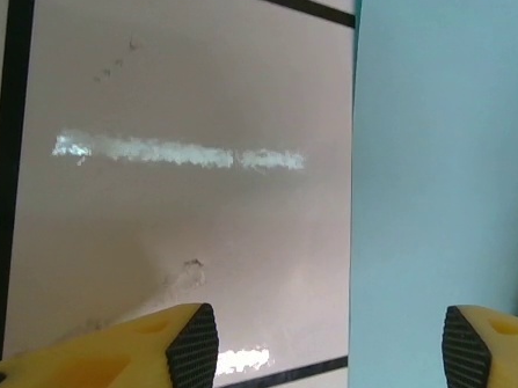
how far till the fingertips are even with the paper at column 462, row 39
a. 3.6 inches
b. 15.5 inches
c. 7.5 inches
a.

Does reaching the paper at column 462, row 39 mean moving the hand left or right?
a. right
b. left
a.

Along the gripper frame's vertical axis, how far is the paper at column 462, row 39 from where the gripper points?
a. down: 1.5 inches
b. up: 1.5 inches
b.

